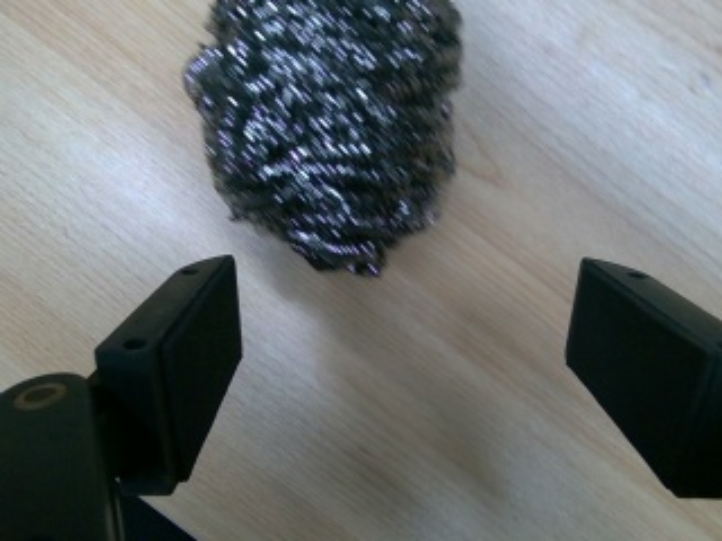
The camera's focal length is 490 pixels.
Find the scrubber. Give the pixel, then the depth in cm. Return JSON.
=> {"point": [328, 125], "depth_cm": 8}
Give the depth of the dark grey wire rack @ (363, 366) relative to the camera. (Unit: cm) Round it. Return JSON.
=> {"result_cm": null}
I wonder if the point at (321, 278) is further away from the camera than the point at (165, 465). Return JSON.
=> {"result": true}
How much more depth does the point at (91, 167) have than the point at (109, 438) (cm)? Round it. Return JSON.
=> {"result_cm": 7}
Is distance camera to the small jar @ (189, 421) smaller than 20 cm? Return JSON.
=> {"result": null}
